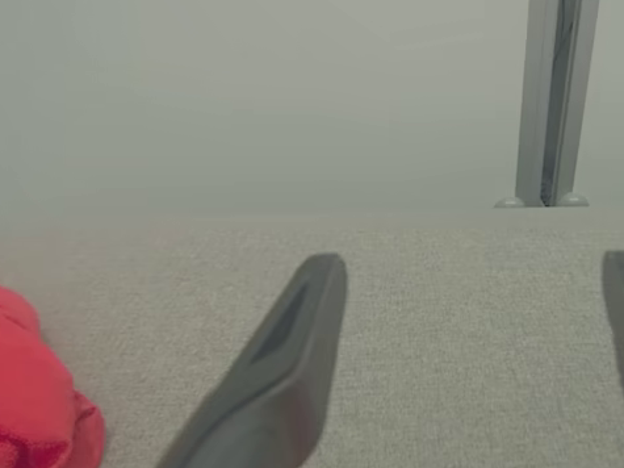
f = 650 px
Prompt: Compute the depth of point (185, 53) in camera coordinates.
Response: approx. 0.692 meters

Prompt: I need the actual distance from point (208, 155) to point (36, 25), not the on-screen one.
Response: approx. 0.202 meters

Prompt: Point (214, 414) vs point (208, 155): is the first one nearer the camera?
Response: yes

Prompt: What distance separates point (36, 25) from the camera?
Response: approx. 0.700 meters

